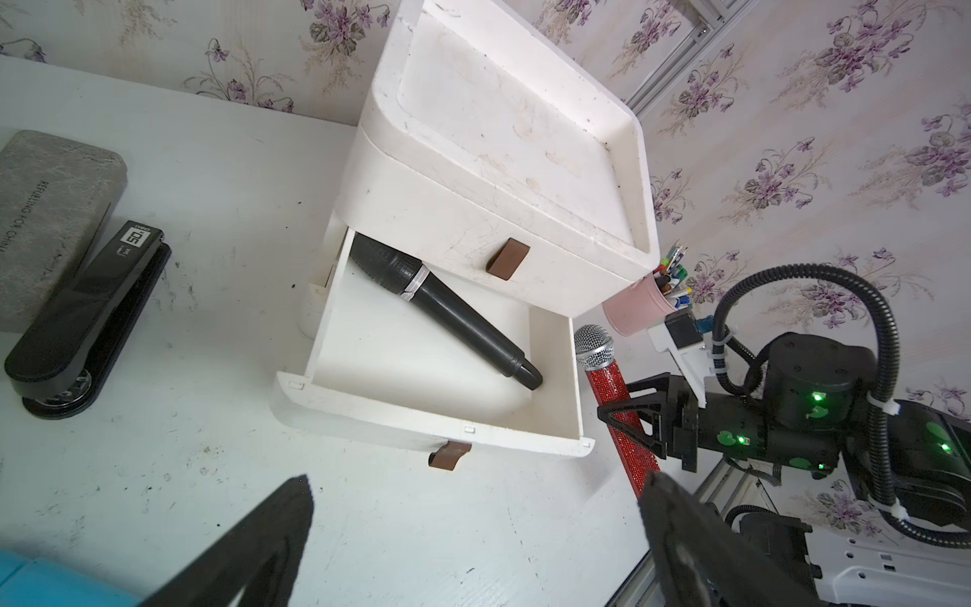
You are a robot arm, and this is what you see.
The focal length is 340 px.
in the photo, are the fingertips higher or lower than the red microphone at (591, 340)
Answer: Lower.
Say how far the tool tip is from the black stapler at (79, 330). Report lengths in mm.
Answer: 309 mm.
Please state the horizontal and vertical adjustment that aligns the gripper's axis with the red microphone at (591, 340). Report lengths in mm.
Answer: Right 140 mm, then down 147 mm.
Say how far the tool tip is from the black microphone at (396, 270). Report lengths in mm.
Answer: 227 mm.
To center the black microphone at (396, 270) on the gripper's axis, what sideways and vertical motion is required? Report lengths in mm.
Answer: Left 73 mm, then down 25 mm.
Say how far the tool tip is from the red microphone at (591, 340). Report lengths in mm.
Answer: 358 mm.
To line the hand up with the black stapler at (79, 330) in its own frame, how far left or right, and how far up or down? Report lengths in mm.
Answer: Left 275 mm, then down 35 mm.
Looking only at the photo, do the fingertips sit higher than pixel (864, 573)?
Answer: Yes.
